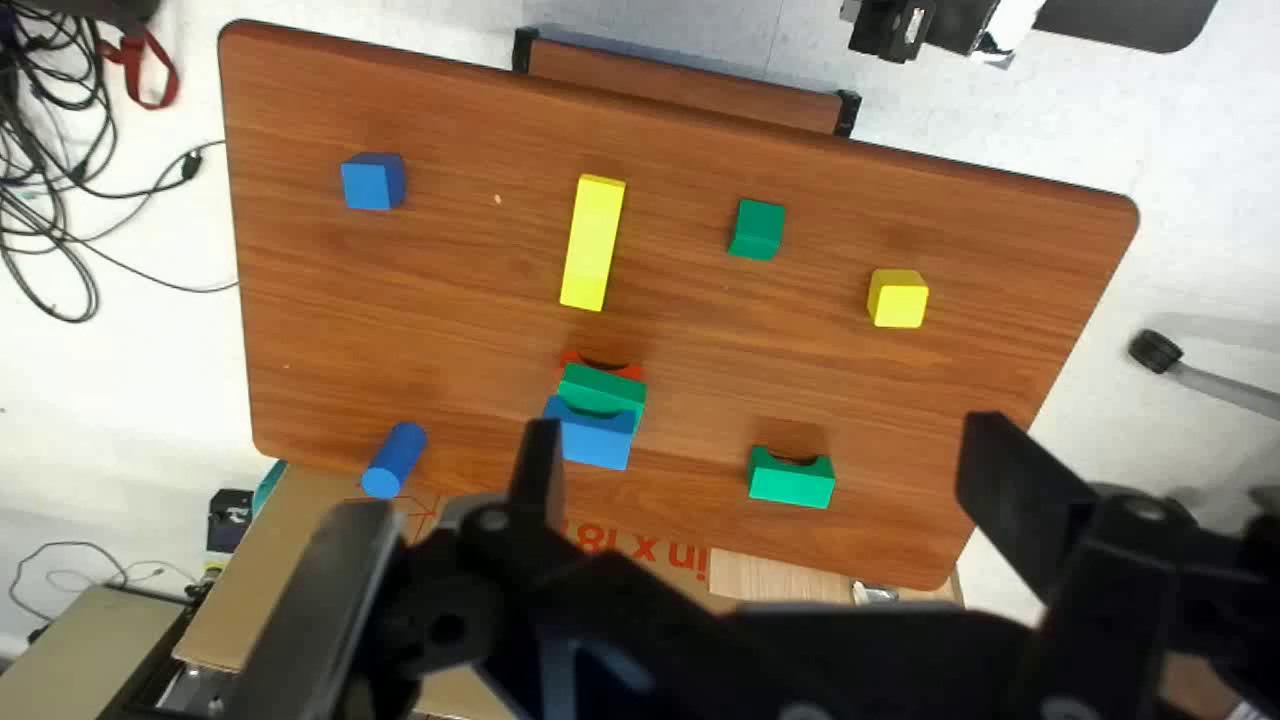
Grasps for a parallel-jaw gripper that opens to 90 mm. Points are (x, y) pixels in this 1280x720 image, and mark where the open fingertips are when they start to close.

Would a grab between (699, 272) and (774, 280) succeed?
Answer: No

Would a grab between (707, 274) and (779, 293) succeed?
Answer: No

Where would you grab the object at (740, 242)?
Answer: [[717, 225], [794, 238]]

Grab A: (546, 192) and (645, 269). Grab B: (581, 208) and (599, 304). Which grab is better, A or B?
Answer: A

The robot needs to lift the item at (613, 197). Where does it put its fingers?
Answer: [[557, 232], [629, 248]]

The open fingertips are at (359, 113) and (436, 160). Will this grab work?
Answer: No

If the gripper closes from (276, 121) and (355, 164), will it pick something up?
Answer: No

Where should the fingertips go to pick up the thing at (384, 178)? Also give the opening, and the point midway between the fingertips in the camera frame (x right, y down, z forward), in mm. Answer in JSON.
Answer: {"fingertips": [[348, 123], [412, 228]], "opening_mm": 75, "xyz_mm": [-169, -120, 479]}

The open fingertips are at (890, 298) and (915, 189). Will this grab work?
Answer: No

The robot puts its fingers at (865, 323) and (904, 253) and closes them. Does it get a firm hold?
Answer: Yes

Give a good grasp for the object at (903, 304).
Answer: [[853, 291], [933, 293]]

